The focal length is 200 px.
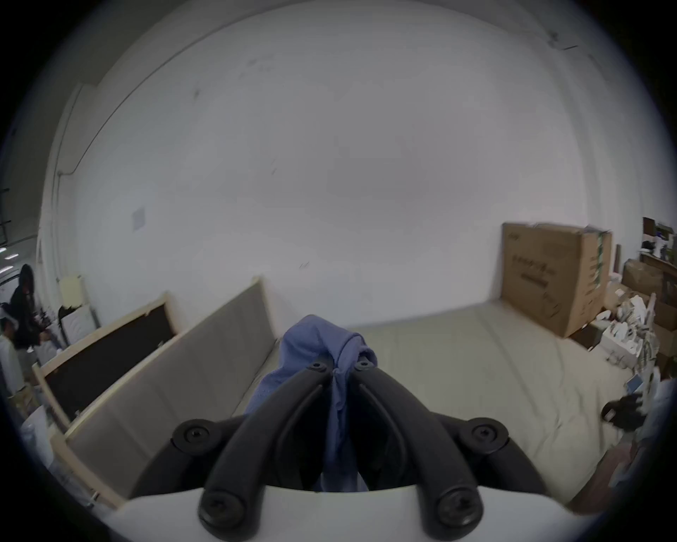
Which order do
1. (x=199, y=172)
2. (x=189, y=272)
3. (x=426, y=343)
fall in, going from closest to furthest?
(x=426, y=343) → (x=199, y=172) → (x=189, y=272)

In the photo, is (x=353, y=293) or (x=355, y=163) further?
(x=353, y=293)

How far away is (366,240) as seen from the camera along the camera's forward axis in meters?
1.028

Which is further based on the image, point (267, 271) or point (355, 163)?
point (267, 271)

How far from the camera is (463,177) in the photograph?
0.919m

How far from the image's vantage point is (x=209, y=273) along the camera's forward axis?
109.8 centimetres

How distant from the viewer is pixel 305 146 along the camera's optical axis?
0.922m

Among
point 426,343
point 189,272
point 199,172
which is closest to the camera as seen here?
point 426,343

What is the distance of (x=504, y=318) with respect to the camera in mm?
835

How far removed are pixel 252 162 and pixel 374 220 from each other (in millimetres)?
754

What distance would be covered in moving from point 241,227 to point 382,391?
1157mm

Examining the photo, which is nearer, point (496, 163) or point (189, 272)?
point (496, 163)

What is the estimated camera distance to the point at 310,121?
88.4 centimetres

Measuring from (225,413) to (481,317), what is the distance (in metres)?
1.289

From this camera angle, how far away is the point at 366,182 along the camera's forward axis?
37.73 inches

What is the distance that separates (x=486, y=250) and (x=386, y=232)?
0.662 metres

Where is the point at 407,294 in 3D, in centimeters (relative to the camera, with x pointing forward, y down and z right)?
(108.6, 12.7, 38.9)

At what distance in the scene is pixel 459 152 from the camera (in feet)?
2.899

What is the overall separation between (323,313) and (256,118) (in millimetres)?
1223

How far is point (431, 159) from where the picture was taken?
90.9 cm

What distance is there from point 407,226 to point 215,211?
3.596 feet

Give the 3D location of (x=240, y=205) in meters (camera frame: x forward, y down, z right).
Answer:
(1.004, -0.371, -0.551)

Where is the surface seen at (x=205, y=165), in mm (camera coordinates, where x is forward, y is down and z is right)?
(945, -658, -822)
